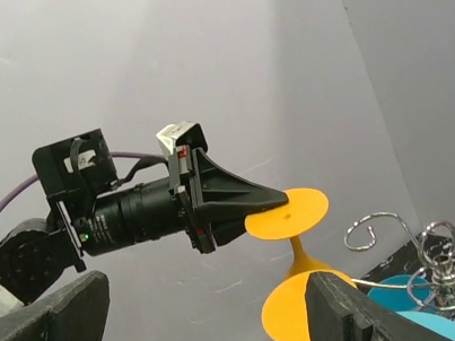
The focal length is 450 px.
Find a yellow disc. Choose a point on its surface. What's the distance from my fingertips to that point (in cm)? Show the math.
Where the fingertips would meet: pixel (206, 279), depth ≈ 14.9 cm
Yellow disc: pixel (287, 221), depth ≈ 38.2 cm
Forward = object depth - fingertip depth = 38.2 - 14.9 = 23.3 cm
Right of the fingertips ≈ 5.6 cm
Down from the fingertips ≈ -2.3 cm
Straight-line distance = sqrt(forward^2 + right^2 + down^2) = sqrt(23.3^2 + 5.6^2 + (-2.3)^2) = 24.1 cm
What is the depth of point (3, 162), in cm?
69.0
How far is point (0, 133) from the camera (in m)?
0.682
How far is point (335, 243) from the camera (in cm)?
95.1
